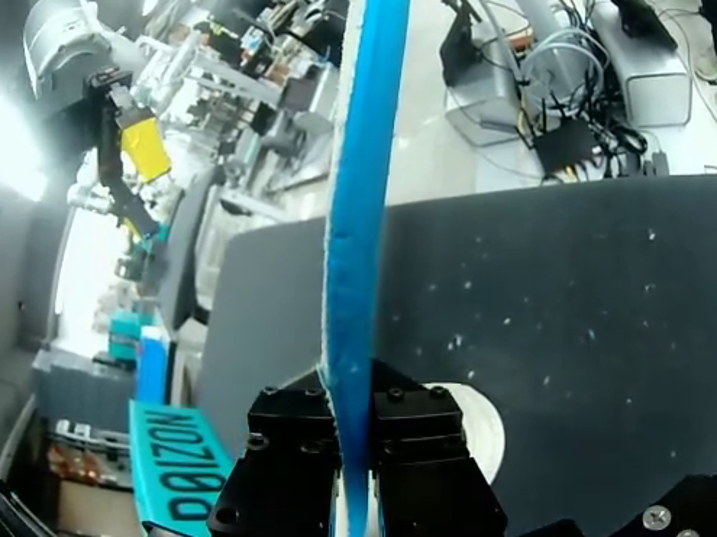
**Depth of pixel x=446, y=130 from the viewer? Roughly is fine.**
1.2 meters or so.

**Depth of pixel x=200, y=48 from the viewer? Roughly is fine.**
1.3 meters or so.

**Depth of pixel x=242, y=157 from the viewer? Roughly is fine.**
2.9 meters or so.

**Depth of pixel x=596, y=385 from the viewer? Roughly is fine.**
0.1 meters or so.

